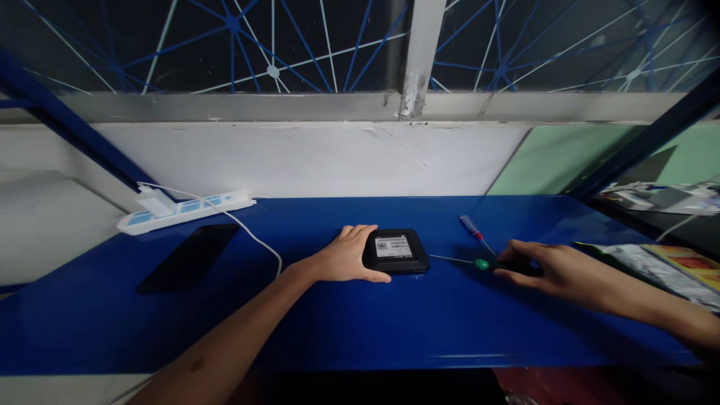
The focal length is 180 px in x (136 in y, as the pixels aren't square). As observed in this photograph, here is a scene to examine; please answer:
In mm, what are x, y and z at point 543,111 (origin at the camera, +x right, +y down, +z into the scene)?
(435, -289, 434)

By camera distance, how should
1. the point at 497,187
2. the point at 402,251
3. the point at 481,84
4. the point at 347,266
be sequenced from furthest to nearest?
1. the point at 497,187
2. the point at 481,84
3. the point at 402,251
4. the point at 347,266

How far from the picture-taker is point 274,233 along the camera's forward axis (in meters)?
0.385

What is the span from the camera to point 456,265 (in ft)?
0.950

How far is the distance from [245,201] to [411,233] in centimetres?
41.5

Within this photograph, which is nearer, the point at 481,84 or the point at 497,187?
the point at 481,84

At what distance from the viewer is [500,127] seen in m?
0.396

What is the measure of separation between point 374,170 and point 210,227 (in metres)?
0.477

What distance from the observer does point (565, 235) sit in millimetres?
627

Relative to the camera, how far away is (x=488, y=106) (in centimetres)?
43.3

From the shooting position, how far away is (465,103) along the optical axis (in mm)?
427

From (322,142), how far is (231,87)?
0.236 metres

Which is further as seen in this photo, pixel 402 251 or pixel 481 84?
pixel 481 84

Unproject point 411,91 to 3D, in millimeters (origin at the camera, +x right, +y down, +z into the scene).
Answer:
(93, -302, 372)

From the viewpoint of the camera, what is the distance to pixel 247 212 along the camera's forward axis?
44.4 centimetres

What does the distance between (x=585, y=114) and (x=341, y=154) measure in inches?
24.33

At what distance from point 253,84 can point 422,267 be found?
57.1 cm

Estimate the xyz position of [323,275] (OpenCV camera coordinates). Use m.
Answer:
(-0.060, 0.133, 0.236)

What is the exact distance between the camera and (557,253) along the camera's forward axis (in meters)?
0.204

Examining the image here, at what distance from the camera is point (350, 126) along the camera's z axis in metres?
0.361

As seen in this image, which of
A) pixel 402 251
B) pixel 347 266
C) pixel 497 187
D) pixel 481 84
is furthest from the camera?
pixel 497 187

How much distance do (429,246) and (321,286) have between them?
0.749ft

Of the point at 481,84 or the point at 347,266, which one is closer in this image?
the point at 347,266
